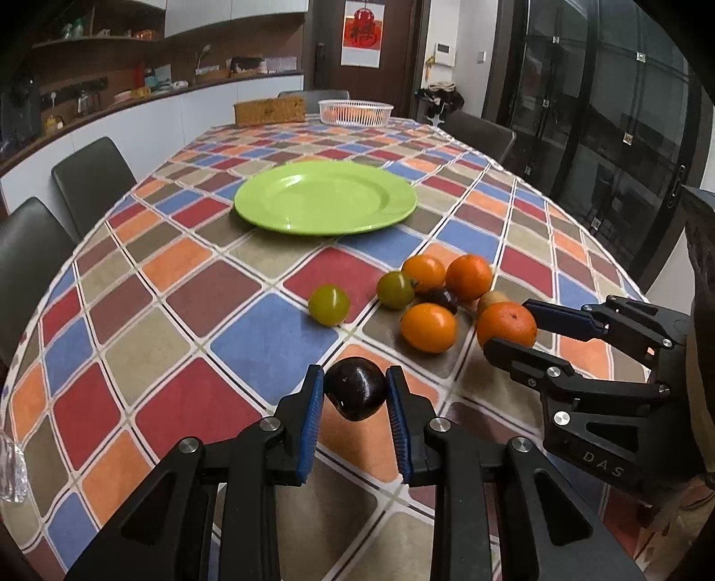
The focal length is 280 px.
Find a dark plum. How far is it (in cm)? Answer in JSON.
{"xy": [355, 396], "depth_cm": 10.7}
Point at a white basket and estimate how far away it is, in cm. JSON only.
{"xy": [355, 112], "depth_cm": 73.8}
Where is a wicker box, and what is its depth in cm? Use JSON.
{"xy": [269, 111], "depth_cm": 74.3}
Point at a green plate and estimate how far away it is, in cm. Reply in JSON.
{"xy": [326, 197], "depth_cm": 32.4}
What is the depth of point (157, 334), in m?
0.170
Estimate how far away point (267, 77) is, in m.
1.311
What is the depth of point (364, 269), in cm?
23.5
